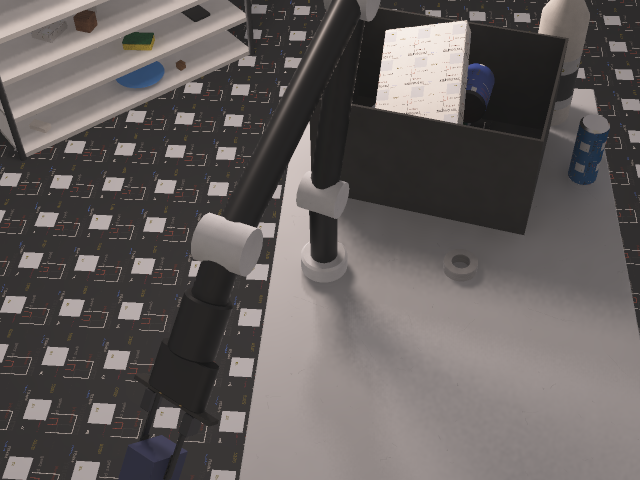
Question: Give me the range from the camera to the book at (426, 71). Report lengths in cm.
Answer: 168 cm.

Question: Is the breadth of the book at (426, 71) smaller than 30 cm? (Y/N)
Answer: Y.

Question: How much is the distance from the book at (426, 71) to the can at (477, 92) (cm)?
Answer: 10 cm.

Question: Where along the depth axis is the can at (477, 92), counting from the camera (cm)?
Answer: 168 cm.

